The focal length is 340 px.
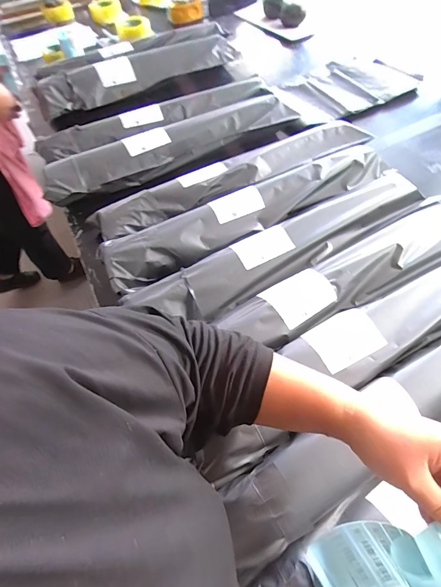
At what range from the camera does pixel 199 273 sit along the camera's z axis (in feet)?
1.972

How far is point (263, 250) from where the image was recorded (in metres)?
0.627

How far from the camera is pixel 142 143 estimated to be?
0.852 meters

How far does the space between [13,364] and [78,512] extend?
0.280ft

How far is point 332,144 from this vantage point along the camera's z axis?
0.800 meters

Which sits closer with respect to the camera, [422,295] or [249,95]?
[422,295]

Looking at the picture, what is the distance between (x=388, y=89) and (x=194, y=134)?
0.644 m

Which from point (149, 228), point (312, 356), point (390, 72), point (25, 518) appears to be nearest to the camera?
point (25, 518)

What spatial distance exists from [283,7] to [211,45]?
0.460m

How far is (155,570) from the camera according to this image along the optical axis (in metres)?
0.205

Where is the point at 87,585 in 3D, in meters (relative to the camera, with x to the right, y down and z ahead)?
(-0.067, 0.148, 0.167)

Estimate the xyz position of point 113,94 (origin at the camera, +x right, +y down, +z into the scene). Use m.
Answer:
(-0.316, -0.589, 1.023)

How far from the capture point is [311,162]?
75.7 cm

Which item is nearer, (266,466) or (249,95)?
(266,466)

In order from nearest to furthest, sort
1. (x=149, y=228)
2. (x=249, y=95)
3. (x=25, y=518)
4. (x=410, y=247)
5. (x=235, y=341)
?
(x=25, y=518) < (x=235, y=341) < (x=410, y=247) < (x=149, y=228) < (x=249, y=95)

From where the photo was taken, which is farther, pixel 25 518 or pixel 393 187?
pixel 393 187

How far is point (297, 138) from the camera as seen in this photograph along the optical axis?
0.816 metres

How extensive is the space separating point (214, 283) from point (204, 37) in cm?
93.0

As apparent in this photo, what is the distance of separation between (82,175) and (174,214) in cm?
25.3

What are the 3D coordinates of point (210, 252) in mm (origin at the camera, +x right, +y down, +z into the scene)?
(-19, -79, 656)

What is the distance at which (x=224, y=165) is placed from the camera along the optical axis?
0.759m

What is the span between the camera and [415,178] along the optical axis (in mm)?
871

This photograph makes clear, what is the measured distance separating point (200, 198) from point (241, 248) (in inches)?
6.78
